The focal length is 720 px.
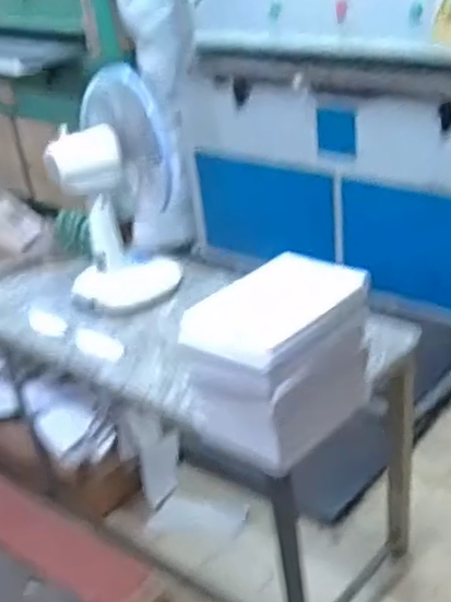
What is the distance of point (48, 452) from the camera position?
219.8 centimetres

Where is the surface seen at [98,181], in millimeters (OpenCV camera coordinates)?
(-302, -274, 1869)

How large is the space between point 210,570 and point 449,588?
2.225 ft

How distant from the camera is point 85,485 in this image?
2.195 meters

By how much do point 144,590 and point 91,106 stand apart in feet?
4.114

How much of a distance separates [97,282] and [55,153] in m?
0.330

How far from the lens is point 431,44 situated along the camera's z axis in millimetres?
2708

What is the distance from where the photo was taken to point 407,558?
1.983m

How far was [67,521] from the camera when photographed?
2.195 m

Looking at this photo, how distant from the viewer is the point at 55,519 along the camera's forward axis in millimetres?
2215

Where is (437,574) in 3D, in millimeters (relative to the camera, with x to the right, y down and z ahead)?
(609, 783, 1929)

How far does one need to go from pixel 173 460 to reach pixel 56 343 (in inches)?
25.07

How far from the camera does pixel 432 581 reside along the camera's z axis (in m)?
1.911

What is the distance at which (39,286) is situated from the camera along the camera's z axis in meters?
2.234

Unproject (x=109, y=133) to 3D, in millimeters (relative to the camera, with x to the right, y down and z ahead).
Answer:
(-268, -380, 1842)

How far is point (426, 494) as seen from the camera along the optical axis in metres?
2.264

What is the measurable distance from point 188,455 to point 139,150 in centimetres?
99.1

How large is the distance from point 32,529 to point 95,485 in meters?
0.232
